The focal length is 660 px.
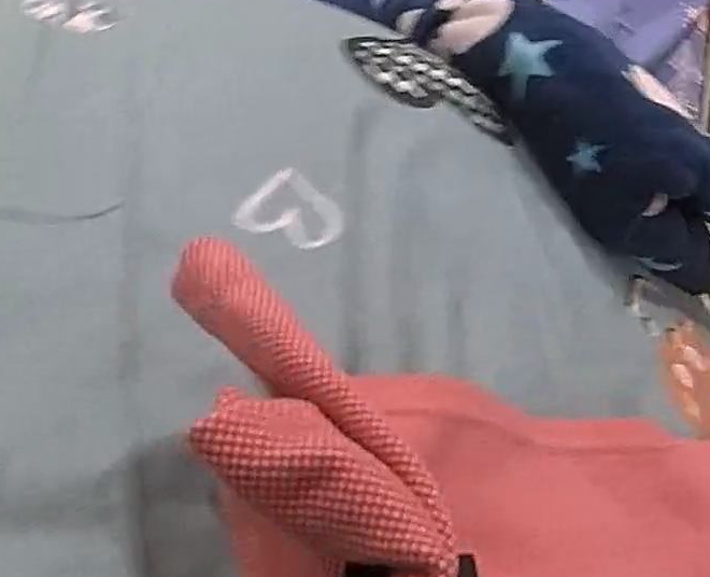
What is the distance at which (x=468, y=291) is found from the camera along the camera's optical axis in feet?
0.994

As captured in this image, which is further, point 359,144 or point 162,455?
point 359,144

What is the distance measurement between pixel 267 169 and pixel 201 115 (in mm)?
40

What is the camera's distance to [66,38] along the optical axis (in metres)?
0.272

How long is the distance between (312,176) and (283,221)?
39mm

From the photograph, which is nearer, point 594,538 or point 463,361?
point 594,538

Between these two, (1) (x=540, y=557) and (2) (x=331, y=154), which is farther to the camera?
(2) (x=331, y=154)

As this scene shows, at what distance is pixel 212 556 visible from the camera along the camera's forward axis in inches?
6.45

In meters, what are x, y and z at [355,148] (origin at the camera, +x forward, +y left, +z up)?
(0.329, 0.000, 0.071)

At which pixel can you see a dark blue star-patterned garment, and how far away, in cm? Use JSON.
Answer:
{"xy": [609, 127], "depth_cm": 39.6}

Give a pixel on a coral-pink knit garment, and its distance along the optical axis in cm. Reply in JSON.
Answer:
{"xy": [577, 525], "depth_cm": 22.6}

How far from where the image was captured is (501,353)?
28.7 cm

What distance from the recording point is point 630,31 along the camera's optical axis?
951 mm

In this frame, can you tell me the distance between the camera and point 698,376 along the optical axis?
0.400 meters

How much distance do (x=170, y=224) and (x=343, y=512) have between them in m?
0.159

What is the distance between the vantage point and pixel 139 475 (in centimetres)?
16.8

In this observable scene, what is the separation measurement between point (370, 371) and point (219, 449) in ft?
0.423

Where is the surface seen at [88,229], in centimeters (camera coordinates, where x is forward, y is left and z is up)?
(21.4, 9.0, 2.3)

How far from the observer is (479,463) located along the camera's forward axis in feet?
0.718
